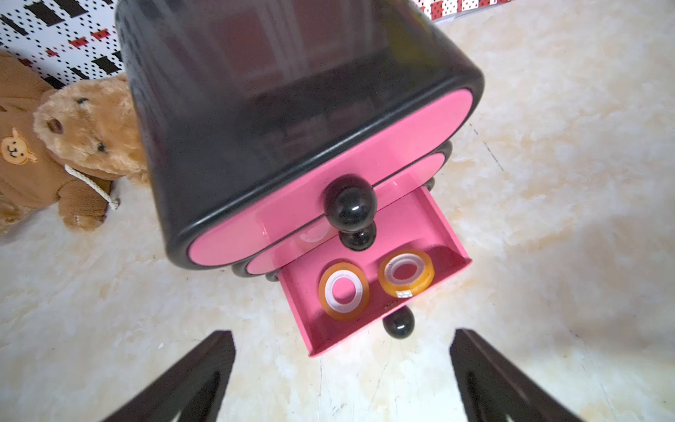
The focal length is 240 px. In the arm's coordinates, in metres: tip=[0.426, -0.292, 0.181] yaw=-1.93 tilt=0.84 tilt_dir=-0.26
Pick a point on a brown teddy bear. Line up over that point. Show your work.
Brown teddy bear: pixel (83, 127)
Where the gripper would land: (356, 320)
Offset right in the picture ≈ -0.294 m
Offset up in the picture ≈ 0.186 m
Picture right, in the arm's axes = (cos(yaw), sin(yaw)) = (cos(-1.93), sin(-1.93)) = (-0.352, -0.936)
Picture up, in the arm's axes = (-sin(yaw), cos(yaw)) = (0.936, -0.352)
Move = offset right × picture right + offset up × picture up = -0.294 × (-0.352, -0.936) + 0.186 × (0.936, -0.352) = (0.278, 0.210) m
Goal = tip + move = (0.426, -0.292) + (0.278, 0.210) = (0.704, -0.082) m
Length of the move = √(0.278² + 0.210²) = 0.348 m
Lined up to begin with (within 0.02 m)? 0.348 ≥ 0.02, so no
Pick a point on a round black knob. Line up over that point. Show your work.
Round black knob: pixel (350, 204)
Where the gripper would land: (356, 320)
Offset right in the picture ≈ 0.005 m (measured in the arm's xy plane; from this camera angle, the point appears left of the landing spot)
Offset up in the picture ≈ 0.057 m
Picture right, in the arm's axes = (cos(yaw), sin(yaw)) = (cos(-1.93), sin(-1.93)) = (-0.352, -0.936)
Picture up, in the arm's axes = (-sin(yaw), cos(yaw)) = (0.936, -0.352)
Move = offset right × picture right + offset up × picture up = 0.005 × (-0.352, -0.936) + 0.057 × (0.936, -0.352) = (0.052, -0.025) m
Goal = tip + move = (0.426, -0.292) + (0.052, -0.025) = (0.478, -0.317) m
Length of the move = √(0.052² + (-0.025)²) = 0.058 m
Lined up to begin with (within 0.02 m)? 0.058 ≥ 0.02, so no
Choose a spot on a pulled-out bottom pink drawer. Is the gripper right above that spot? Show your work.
Pulled-out bottom pink drawer: pixel (409, 224)
Where the gripper would land: (356, 320)
Offset right in the picture ≈ 0.060 m
Offset up in the picture ≈ 0.089 m
Picture right, in the arm's axes = (cos(yaw), sin(yaw)) = (cos(-1.93), sin(-1.93)) = (-0.352, -0.936)
Picture up, in the arm's axes = (-sin(yaw), cos(yaw)) = (0.936, -0.352)
Move = offset right × picture right + offset up × picture up = 0.060 × (-0.352, -0.936) + 0.089 × (0.936, -0.352) = (0.062, -0.087) m
Goal = tip + move = (0.426, -0.292) + (0.062, -0.087) = (0.488, -0.379) m
Length of the move = √(0.062² + (-0.087)²) = 0.107 m
Lined up (within 0.02 m)? 0.107 ≥ 0.02, so no
